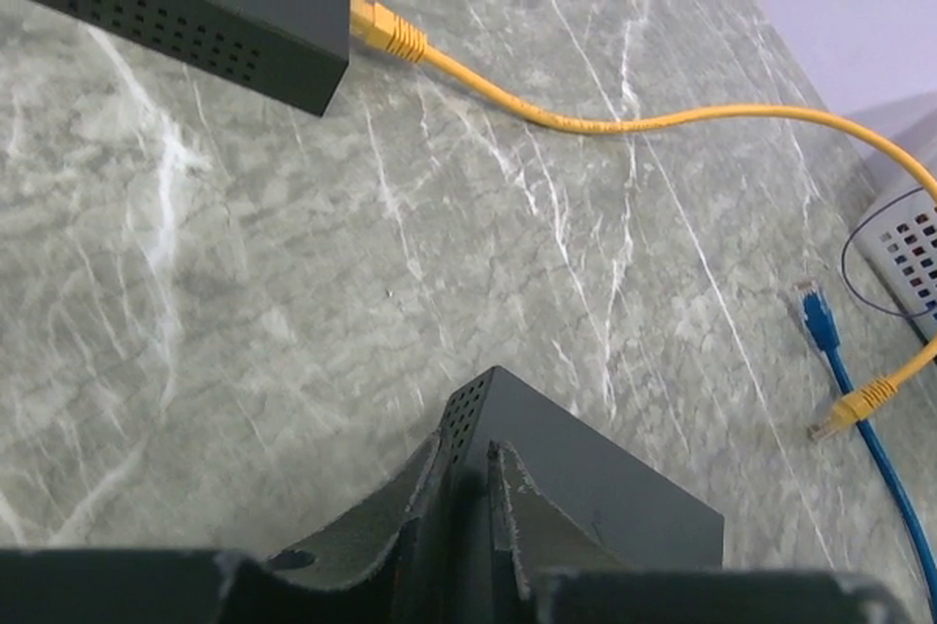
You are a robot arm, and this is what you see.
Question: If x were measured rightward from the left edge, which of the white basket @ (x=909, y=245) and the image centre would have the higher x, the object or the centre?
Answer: The object

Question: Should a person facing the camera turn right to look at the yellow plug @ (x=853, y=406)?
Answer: No

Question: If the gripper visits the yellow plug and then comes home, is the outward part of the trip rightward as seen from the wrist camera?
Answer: Yes

